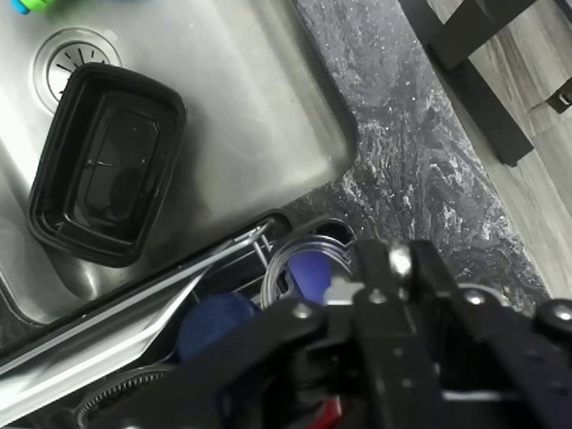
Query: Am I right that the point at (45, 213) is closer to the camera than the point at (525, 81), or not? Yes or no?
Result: yes
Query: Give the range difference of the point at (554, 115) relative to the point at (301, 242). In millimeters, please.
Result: 964 millimeters
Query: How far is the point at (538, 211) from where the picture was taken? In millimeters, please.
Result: 1350 millimeters
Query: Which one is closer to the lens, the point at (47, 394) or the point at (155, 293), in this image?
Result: the point at (47, 394)
